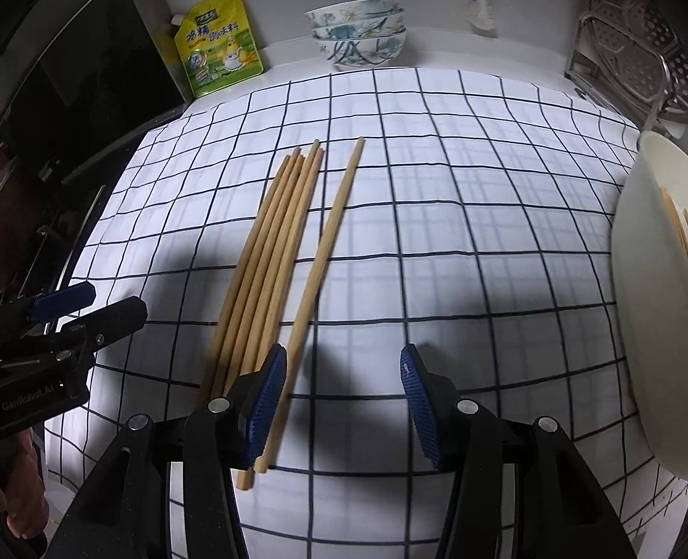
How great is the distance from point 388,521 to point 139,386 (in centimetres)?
17.0

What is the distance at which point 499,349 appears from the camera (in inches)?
5.00

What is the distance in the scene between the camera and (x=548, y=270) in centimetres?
14.1

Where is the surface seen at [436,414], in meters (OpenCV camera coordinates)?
(0.027, 0.039, 0.072)

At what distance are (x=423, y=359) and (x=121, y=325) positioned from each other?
0.503ft

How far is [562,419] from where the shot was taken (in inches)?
4.00

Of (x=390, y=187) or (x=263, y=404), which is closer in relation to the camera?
(x=263, y=404)

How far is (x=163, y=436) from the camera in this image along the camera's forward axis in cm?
6.3

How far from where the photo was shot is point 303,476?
11.1 centimetres

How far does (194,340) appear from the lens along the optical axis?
15.2cm

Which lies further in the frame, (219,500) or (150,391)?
(150,391)

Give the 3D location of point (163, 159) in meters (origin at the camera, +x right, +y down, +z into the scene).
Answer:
(-0.212, -0.143, 0.259)

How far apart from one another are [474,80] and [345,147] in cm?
17.6

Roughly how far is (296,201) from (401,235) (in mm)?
74

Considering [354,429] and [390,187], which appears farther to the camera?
[390,187]

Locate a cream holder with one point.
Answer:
(657, 324)

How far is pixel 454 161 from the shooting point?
0.190m

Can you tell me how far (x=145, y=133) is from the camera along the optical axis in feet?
1.104
